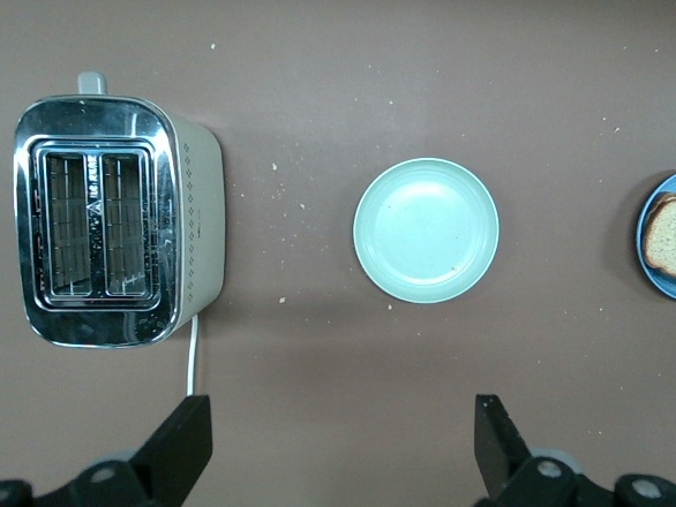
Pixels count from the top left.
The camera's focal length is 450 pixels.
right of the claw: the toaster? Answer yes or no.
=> No
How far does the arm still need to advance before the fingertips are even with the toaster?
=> Roughly 0.301 m.
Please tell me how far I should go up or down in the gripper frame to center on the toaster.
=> About 0.071 m up.
